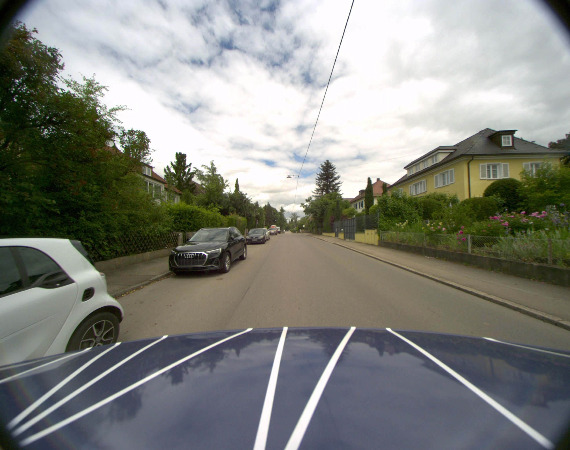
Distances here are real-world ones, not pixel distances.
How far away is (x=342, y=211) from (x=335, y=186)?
25.8 meters

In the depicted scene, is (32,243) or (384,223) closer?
(32,243)

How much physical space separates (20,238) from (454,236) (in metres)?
13.7

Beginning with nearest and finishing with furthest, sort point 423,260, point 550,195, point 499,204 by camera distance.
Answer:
1. point 423,260
2. point 550,195
3. point 499,204

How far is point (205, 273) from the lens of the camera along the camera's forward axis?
20.0ft

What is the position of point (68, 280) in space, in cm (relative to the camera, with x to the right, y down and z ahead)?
(-239, 58, 220)

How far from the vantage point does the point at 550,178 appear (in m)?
11.2

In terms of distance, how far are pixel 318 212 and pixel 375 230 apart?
19.5m

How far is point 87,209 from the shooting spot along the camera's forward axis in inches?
234

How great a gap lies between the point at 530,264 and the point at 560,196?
10948 millimetres

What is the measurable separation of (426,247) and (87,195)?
12.5 metres

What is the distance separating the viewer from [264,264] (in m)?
8.97

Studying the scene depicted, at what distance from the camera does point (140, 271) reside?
24.4 ft

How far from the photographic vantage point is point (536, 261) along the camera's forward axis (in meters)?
5.01

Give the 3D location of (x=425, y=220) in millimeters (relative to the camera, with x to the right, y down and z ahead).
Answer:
(9197, -438, 13208)

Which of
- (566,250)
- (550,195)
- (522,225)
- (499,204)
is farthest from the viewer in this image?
(499,204)

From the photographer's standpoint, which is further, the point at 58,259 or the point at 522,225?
the point at 522,225

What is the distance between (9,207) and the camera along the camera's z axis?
392 centimetres

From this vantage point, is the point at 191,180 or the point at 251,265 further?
the point at 191,180

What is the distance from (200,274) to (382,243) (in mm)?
10630

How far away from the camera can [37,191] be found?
4795 mm

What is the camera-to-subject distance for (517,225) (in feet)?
21.9

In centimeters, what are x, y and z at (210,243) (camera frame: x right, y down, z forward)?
(-322, 68, 855)
